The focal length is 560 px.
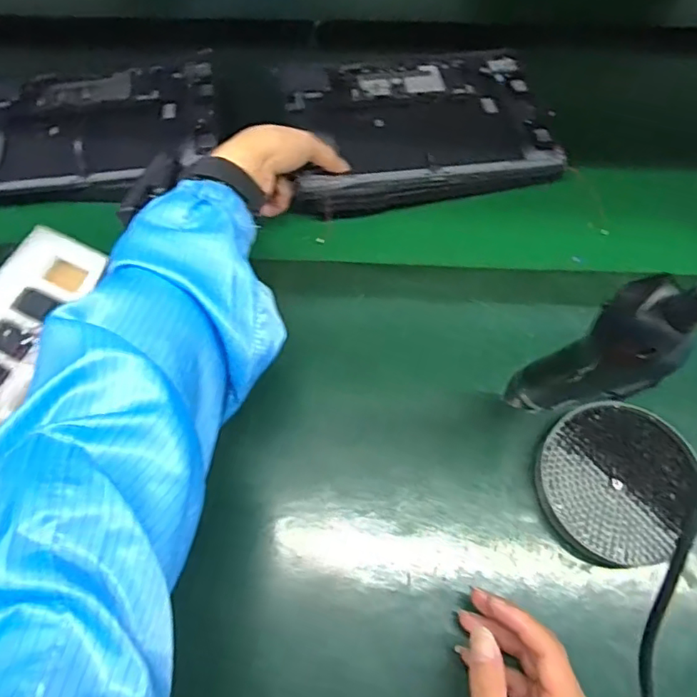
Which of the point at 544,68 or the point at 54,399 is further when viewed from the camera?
the point at 544,68

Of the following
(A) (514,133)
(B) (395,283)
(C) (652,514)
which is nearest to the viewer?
(C) (652,514)

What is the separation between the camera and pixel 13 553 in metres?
0.195

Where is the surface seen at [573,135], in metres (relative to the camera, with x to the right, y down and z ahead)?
(0.263, -0.248, 0.659)

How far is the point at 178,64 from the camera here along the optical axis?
599 mm

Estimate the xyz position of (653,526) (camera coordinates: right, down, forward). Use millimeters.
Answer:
(216, 126, 403)

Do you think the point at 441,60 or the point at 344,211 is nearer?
the point at 344,211

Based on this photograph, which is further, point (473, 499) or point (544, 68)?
point (544, 68)

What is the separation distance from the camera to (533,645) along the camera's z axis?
0.325 m

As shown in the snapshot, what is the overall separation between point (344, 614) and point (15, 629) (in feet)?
0.780

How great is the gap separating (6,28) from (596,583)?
2.996 ft

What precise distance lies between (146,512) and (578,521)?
0.998ft

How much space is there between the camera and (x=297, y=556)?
15.70 inches

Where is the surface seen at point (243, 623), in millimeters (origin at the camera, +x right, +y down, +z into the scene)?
(-72, 189, 384)

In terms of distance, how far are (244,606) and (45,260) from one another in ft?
1.110

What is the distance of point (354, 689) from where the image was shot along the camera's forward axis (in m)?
0.369

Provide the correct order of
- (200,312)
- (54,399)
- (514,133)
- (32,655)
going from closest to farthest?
(32,655) → (54,399) → (200,312) → (514,133)

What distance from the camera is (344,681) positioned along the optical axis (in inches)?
14.56

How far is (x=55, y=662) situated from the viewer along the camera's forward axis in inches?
7.51

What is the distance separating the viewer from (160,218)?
34.7 centimetres

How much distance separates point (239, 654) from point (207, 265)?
25.8cm

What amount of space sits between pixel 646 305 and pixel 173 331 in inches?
9.09

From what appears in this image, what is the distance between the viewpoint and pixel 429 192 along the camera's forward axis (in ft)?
1.724
